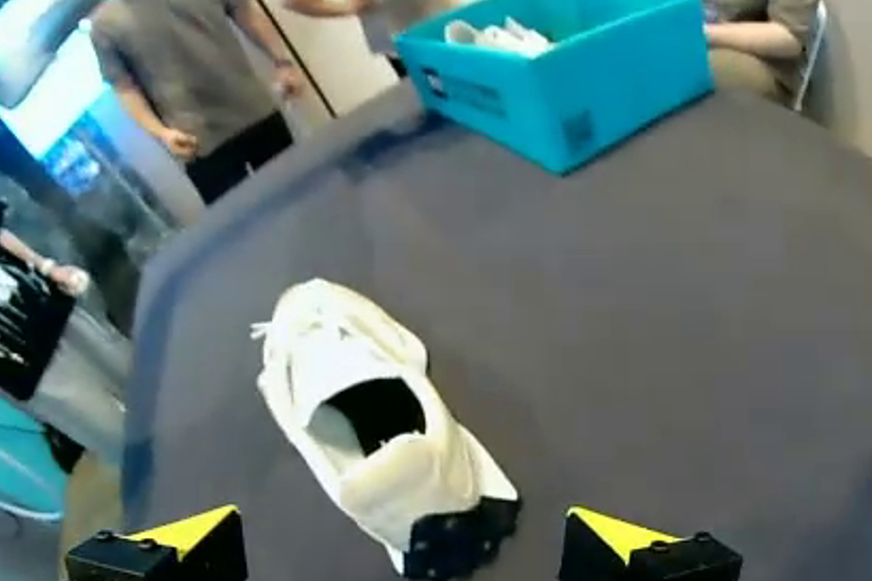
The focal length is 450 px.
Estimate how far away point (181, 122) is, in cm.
113.4
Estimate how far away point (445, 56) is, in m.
0.470
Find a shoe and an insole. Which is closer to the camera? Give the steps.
Shoe: at (400, 462), depth ≈ 20.1 cm
Insole: at (381, 409), depth ≈ 28.5 cm
Compare the depths: 20.1 < 28.5
Answer: shoe
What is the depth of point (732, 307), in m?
0.276
